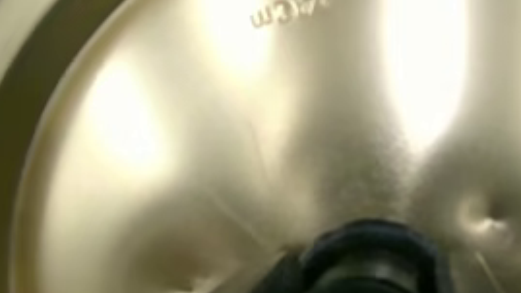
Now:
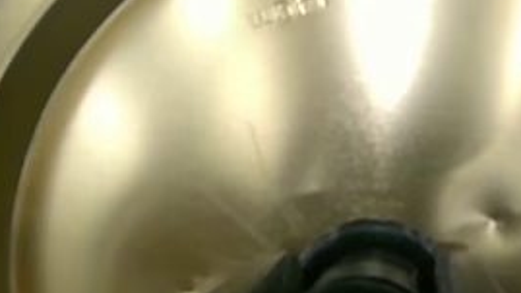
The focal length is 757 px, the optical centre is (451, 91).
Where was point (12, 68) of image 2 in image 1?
moved
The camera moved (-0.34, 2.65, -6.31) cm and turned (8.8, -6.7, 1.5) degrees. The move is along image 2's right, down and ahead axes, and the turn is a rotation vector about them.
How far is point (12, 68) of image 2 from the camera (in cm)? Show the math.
Match in image 1: it moved, so can't triangulate
Depth ≈ 14.4 cm
